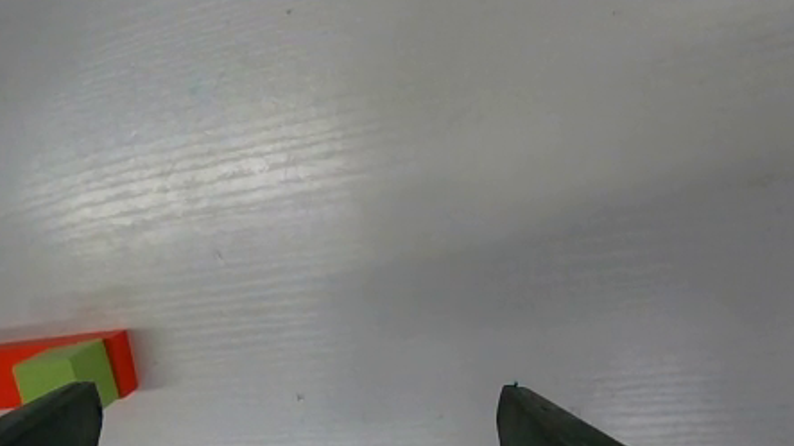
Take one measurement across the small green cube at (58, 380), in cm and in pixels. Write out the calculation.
Actual size ~ 3.3 cm
Endpoints: (18, 389), (111, 370)
Size in the image = sqrt((111 - 18)**2 + (389 - 370)**2) = 95 px
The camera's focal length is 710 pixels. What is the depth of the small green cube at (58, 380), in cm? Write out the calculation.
Distance from the camera = focal length * actual size / size in the image = 710 * 3.3 / 95 = 24.7 cm
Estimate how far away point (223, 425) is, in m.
0.280
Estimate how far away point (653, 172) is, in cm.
22.8
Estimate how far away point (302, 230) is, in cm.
25.6
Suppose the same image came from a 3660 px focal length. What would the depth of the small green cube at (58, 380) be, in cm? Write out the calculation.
Distance from the camera = focal length * actual size / size in the image = 3660 * 3.3 / 95 = 127.1 cm
